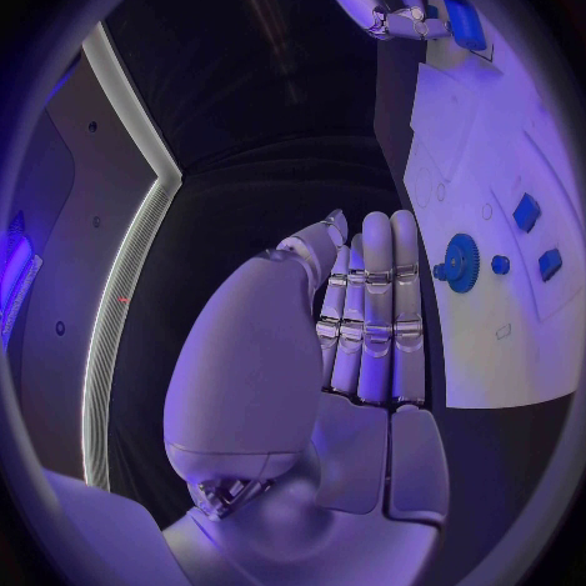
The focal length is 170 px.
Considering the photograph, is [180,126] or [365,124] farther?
[180,126]

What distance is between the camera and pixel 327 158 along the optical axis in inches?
29.54

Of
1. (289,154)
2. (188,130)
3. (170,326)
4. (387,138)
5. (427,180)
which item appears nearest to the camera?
(427,180)

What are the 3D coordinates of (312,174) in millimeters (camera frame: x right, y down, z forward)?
(95, -461, 739)

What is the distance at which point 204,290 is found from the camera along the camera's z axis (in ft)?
2.323

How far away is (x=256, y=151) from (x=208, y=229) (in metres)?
0.573

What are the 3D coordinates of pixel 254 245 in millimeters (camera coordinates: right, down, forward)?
(-164, -161, 693)

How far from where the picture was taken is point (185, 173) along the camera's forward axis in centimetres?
139.8

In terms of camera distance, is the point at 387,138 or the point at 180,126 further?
the point at 180,126

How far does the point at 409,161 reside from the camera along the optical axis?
10.66 inches

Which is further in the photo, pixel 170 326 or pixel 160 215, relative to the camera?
pixel 160 215

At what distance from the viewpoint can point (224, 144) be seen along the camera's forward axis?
43.82 inches

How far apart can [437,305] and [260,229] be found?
0.675 metres

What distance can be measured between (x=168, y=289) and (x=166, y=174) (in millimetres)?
1153

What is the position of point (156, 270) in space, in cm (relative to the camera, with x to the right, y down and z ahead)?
(-92.3, -12.0, 92.7)

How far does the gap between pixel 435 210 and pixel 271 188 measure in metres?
0.759

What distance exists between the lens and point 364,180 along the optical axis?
0.631 metres

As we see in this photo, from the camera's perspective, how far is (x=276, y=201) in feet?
2.452

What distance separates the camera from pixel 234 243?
0.745m

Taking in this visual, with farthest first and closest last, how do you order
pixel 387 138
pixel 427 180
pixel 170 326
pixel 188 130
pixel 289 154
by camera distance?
pixel 188 130 → pixel 289 154 → pixel 170 326 → pixel 387 138 → pixel 427 180

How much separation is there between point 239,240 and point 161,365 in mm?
625

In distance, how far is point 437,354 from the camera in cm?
21.2

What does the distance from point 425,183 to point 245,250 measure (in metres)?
0.652
